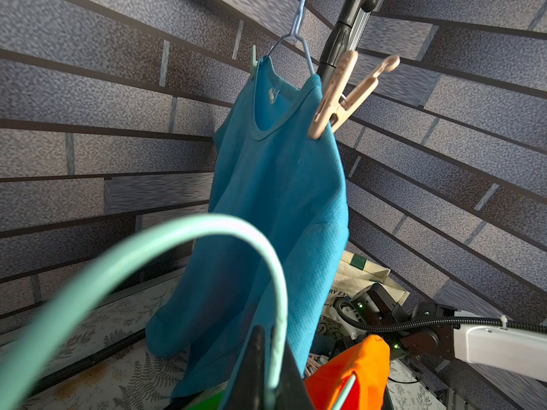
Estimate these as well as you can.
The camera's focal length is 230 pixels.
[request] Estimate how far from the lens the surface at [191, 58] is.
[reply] 44.6 centimetres
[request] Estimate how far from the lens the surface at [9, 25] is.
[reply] 26.8 centimetres
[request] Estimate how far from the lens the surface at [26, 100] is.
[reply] 30.9 centimetres
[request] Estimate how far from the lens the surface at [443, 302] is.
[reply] 67.9 centimetres
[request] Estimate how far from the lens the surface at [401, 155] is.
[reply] 69.6 centimetres
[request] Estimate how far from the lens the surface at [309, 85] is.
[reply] 19.6 centimetres
